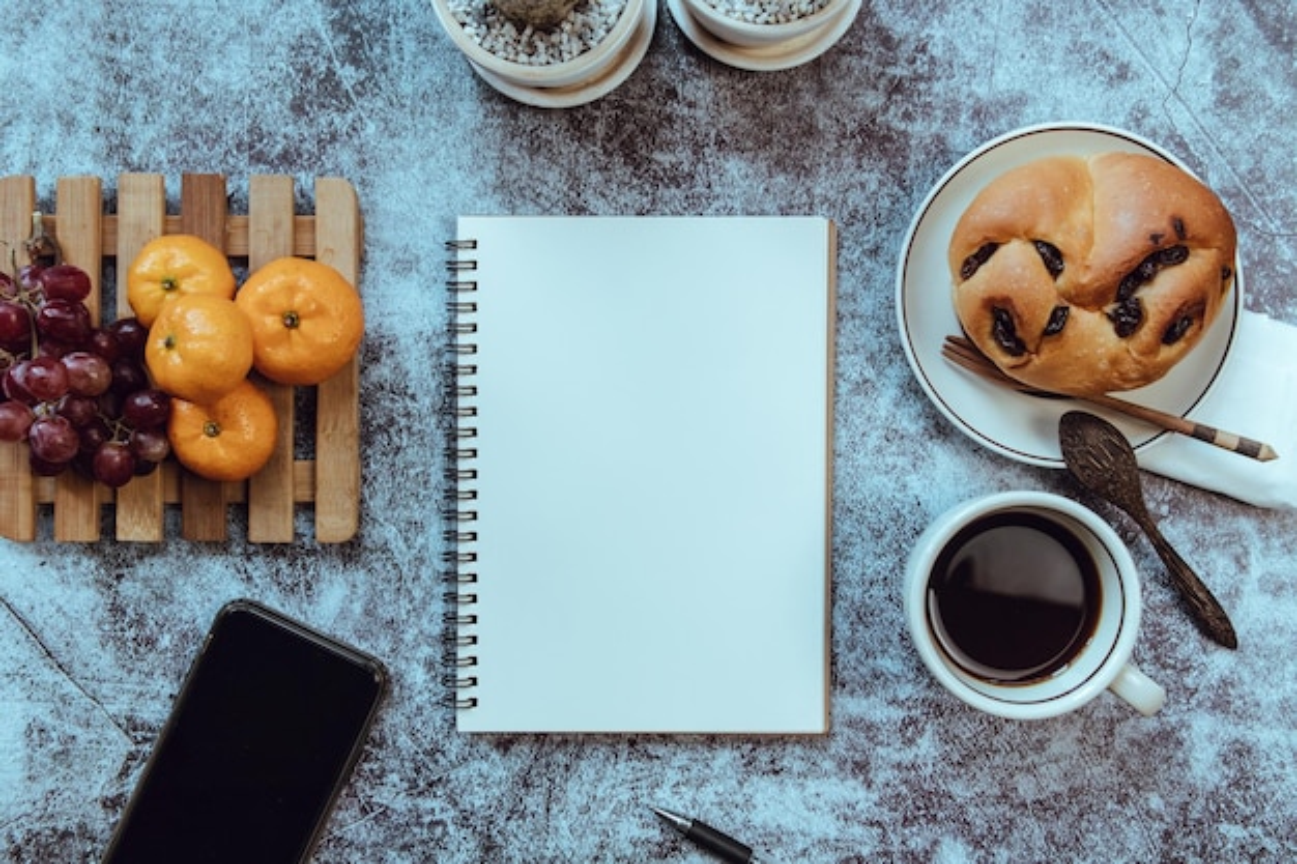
(1) Tell me how far into the scene the spot at pixel x=301, y=131 sits, measured from the camera. Answer in inches. A rough figure will do.
Solution: 28 inches
(2) Would the white coffee cup be more than 10 inches from the camera in this shot?
Solution: yes
(3) So how far is the raisin bun at pixel x=1090, y=270 from the spiral notebook at pixel x=643, y=473? Answer in inches. A rough figure will do.
Solution: 8 inches
(4) Taking 40 inches as the threshold, is the orange tangerine at pixel x=301, y=320 beyond it from the camera?
Solution: no
(5) Compute the depth of the raisin bun in camera coordinates. Answer in inches. A rough figure will do.
Solution: 25 inches
(6) How far back from the lens is the white saucer at pixel x=941, y=322? Answer in inches. A rough figure will do.
Solution: 27 inches
(7) Compute the depth of the spiral notebook in camera coordinates. Answer in inches. A rough figure will do.
Solution: 27 inches
(8) How far into the scene is the spot at pixel x=1269, y=446, counting from the camera? Answer in inches. A rough figure will do.
Solution: 27 inches
